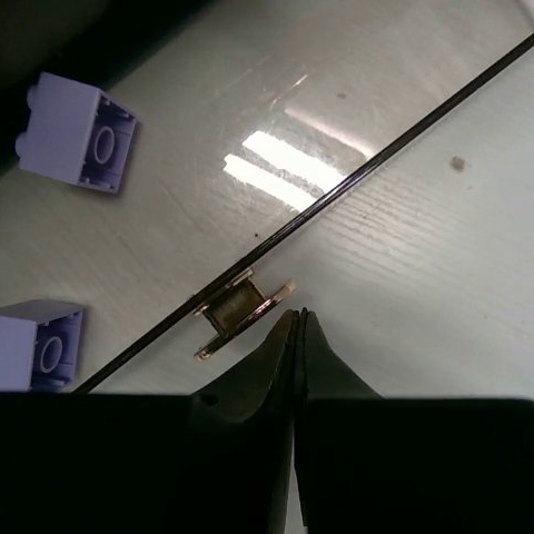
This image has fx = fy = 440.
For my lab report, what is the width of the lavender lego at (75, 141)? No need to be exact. 36 mm
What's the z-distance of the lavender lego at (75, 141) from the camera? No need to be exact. 142 mm
